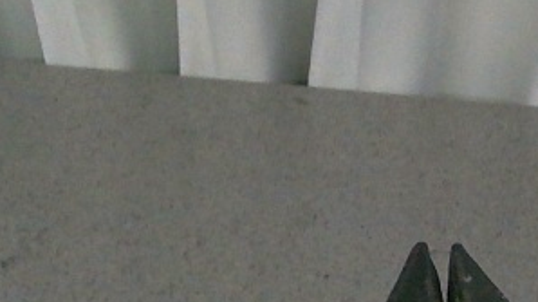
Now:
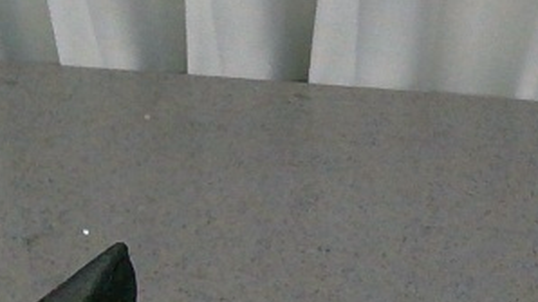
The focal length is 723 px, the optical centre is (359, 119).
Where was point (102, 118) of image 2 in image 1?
[87, 124]
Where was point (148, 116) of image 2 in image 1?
[137, 122]
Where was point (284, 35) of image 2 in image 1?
[282, 35]
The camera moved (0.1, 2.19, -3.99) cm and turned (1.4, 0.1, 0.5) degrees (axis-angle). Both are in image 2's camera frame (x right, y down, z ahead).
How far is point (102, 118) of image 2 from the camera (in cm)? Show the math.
In image 1: (87, 124)
Lens distortion: small
Without the rotation = (87, 124) rotated by (-1.4, -0.1, -0.5) degrees = (86, 144)
Shift in y = 144 - 118 = 26 px
Pixels from centre = 144 - 119 = 25 px
Depth = (focal length × move down - pixels from centre × move ahead) / shift = (723 × 2.19 - 25 × (-3.99)) / 26 = (1583.37 - (-99.75)) / 26 = 1683.12 / 26 = 64.7 cm
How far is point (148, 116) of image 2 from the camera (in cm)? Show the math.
In image 1: (137, 122)
Lens distortion: small
Without the rotation = (137, 122) rotated by (-1.4, -0.1, -0.5) degrees = (136, 142)
Shift in y = 142 - 116 = 26 px
Pixels from centre = 142 - 119 = 23 px
Depth = (focal length × move down - pixels from centre × move ahead) / shift = (723 × 2.19 - 23 × (-3.99)) / 26 = (1583.37 - (-91.77)) / 26 = 1675.14 / 26 = 64.4 cm
